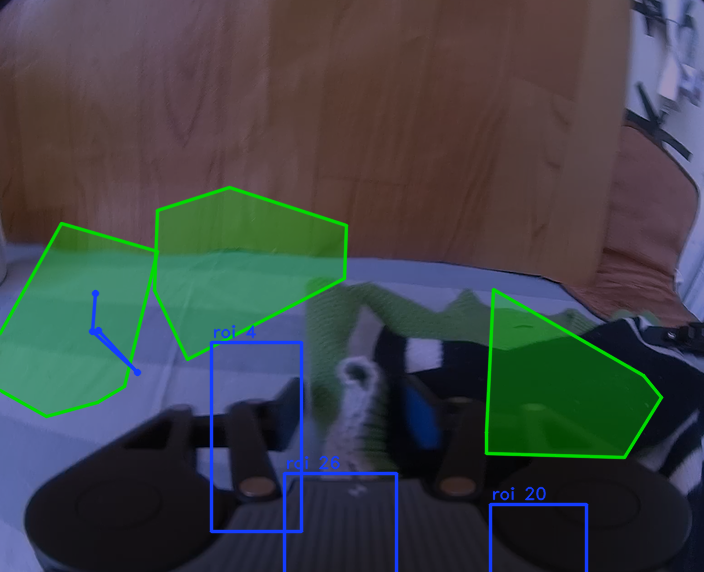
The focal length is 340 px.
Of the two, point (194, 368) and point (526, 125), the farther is point (526, 125).
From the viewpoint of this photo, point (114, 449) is 59mm away.
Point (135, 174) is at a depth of 267mm.
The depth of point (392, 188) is 312mm.
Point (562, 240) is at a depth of 344mm.
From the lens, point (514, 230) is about 341mm away.
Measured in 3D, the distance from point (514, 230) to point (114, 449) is 381mm.
